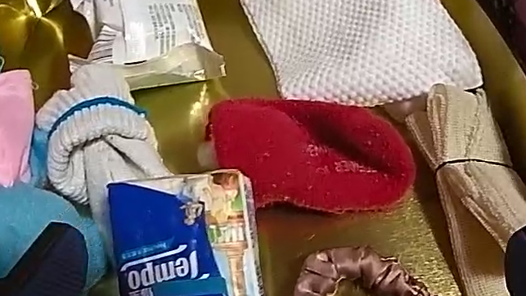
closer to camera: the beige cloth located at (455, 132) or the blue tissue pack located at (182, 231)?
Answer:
The blue tissue pack.
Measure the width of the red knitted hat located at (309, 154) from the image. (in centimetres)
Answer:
About 4.9 cm.
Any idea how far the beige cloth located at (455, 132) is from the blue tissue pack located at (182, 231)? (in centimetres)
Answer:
About 13.0 cm.
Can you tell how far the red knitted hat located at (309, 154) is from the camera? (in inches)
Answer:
About 8.9 in.
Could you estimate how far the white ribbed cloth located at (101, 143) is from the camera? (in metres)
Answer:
About 0.212 m.
